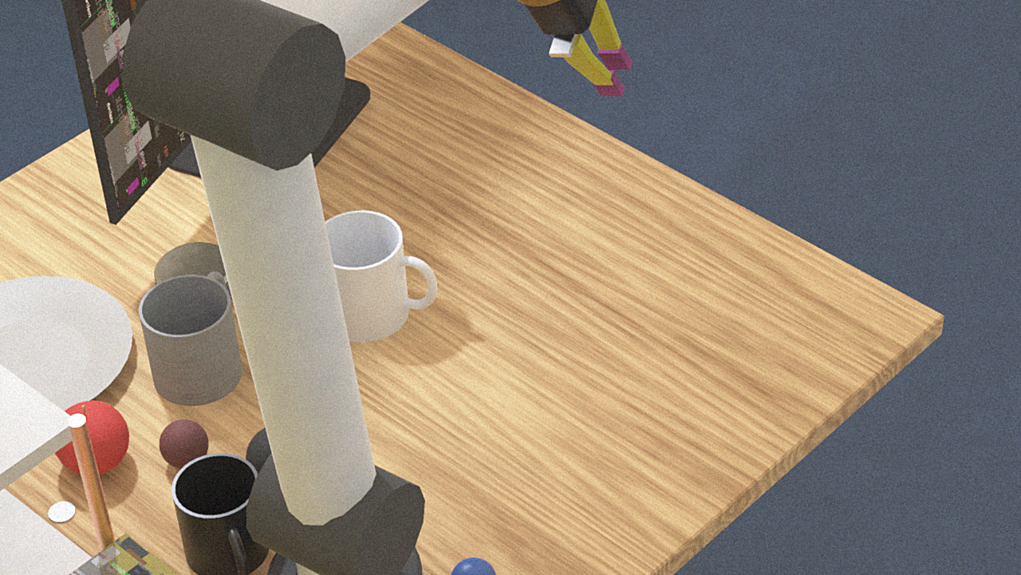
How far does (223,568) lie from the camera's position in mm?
1952

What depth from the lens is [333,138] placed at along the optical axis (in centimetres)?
242.8

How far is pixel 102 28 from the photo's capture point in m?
2.07

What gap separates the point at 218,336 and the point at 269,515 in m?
0.30

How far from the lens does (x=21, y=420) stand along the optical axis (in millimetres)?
1816

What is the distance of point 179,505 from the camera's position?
1.92 metres

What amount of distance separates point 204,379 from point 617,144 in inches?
22.84

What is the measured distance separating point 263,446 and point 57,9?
2337 millimetres

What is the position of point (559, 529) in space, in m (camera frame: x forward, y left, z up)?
(1.994, -0.046, -0.226)

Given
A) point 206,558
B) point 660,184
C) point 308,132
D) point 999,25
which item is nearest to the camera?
point 308,132

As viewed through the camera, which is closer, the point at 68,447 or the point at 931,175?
the point at 68,447

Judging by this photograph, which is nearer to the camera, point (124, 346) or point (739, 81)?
point (124, 346)

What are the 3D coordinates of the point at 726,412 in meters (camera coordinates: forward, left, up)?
(2.099, -0.212, -0.123)

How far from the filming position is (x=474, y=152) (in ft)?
7.92

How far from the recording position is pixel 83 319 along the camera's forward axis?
222.1cm

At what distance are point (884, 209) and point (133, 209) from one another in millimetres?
1632

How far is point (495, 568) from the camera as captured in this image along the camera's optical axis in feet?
6.44
